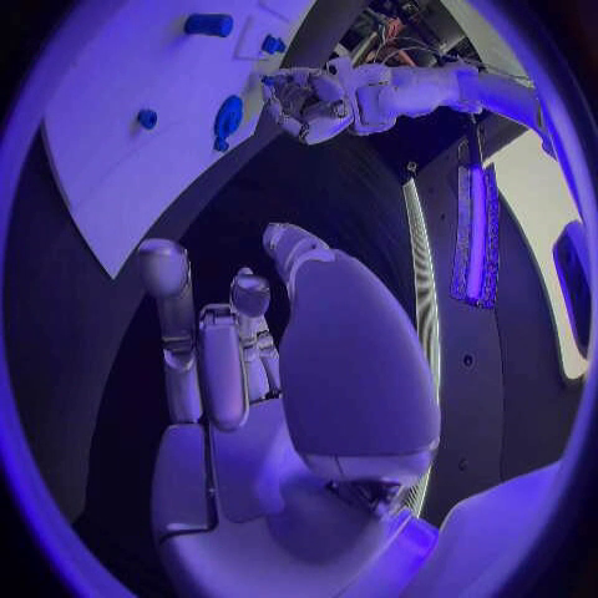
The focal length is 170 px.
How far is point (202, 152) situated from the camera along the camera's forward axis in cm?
20.9

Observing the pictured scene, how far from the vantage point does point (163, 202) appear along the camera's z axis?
0.606 ft

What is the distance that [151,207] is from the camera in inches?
6.37

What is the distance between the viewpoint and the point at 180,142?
14.8cm

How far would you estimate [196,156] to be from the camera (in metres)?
0.20
